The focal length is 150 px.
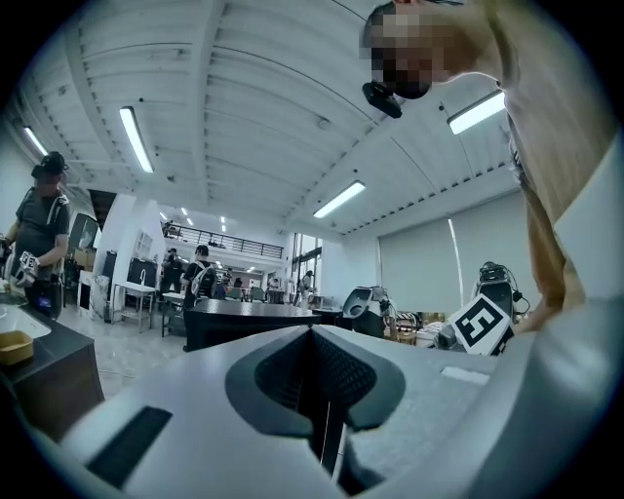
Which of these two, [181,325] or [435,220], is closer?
[181,325]

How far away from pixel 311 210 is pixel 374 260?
198.6 centimetres

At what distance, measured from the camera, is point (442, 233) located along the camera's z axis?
243.5cm

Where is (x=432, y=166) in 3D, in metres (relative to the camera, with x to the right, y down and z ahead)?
(1.885, -1.290, 1.717)

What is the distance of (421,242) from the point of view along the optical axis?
278.4 centimetres

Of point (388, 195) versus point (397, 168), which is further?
point (388, 195)

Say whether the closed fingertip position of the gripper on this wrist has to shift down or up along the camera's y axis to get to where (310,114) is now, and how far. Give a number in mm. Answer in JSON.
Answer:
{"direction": "up", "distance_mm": 1544}

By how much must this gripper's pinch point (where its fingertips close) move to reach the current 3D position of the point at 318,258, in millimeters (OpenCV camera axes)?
(245, 265, 4736)

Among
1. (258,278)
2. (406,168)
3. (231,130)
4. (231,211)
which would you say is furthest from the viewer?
(258,278)

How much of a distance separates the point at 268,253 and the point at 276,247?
0.479 meters

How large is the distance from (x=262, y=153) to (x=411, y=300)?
13.079 feet

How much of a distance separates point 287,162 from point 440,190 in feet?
9.358

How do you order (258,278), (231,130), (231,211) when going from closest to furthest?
(231,130) → (231,211) → (258,278)

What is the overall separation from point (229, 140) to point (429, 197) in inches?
142.95

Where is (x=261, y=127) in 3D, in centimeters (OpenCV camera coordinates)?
(-59.1, -148.0, 143.4)

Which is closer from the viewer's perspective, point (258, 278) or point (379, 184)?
point (379, 184)

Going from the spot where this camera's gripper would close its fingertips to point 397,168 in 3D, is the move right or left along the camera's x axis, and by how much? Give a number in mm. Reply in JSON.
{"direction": "right", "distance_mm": 1321}

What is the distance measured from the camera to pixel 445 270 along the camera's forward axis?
233.6 centimetres

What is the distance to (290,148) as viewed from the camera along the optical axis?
1.760 meters

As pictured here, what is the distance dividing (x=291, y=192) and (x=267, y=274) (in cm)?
341.4

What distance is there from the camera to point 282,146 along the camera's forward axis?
173.0cm

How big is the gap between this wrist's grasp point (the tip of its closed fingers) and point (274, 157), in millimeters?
2334

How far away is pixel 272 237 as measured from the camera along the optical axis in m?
5.103

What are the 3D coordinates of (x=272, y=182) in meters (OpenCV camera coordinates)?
(-0.678, -1.183, 2.446)

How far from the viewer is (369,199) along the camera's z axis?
8.996ft

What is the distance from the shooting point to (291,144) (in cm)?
169.9

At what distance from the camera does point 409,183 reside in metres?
2.173
